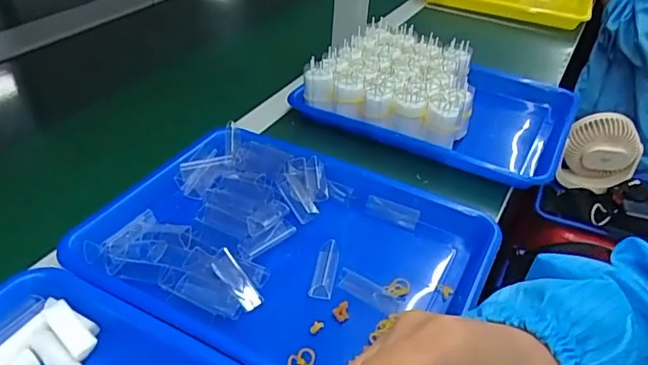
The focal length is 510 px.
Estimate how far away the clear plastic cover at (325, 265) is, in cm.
45.3
